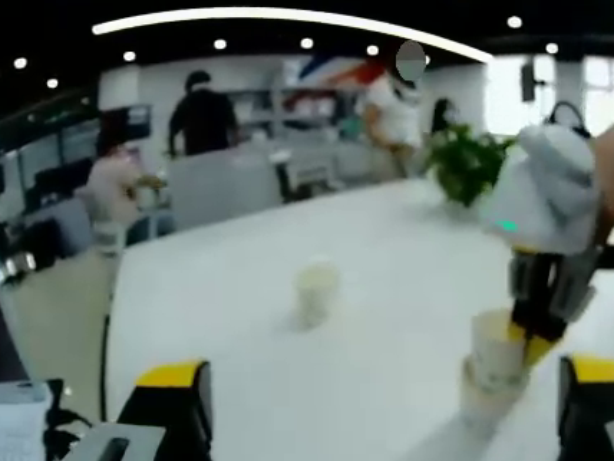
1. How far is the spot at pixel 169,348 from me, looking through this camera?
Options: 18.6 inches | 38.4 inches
18.6 inches
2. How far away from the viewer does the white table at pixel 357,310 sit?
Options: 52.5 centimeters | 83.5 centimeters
52.5 centimeters
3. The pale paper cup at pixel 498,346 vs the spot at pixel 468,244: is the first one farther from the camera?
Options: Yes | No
No
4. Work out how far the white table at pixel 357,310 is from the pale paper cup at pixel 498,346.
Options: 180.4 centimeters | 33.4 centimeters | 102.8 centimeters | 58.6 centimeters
33.4 centimeters
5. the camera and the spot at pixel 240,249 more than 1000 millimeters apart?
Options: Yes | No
No
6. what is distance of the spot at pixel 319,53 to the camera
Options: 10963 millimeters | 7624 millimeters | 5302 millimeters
5302 millimeters
